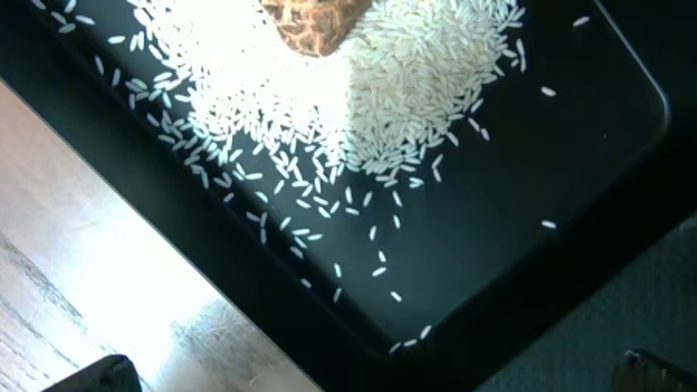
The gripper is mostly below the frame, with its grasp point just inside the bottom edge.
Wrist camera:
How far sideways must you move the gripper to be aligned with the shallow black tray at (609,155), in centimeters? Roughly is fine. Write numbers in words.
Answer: right: ten centimetres
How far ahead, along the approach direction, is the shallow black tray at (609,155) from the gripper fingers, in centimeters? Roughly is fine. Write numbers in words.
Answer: thirteen centimetres
